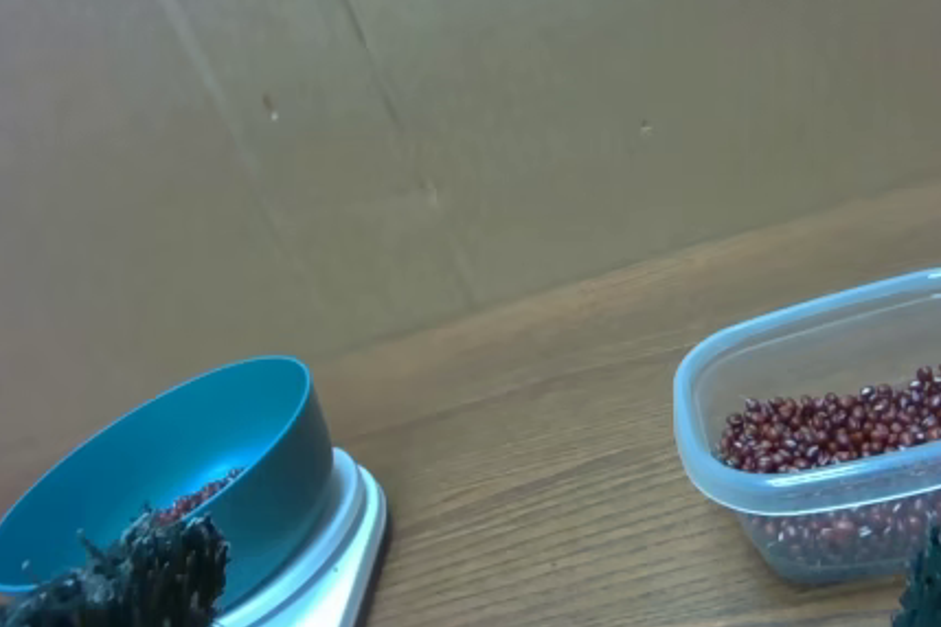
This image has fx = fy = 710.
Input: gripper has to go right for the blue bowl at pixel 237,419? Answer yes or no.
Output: no
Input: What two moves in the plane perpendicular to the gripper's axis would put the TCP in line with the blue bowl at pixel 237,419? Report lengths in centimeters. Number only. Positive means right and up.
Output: [-20.8, -17.9]
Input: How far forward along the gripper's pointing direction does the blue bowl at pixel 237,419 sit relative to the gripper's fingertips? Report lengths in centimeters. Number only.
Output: 29.6
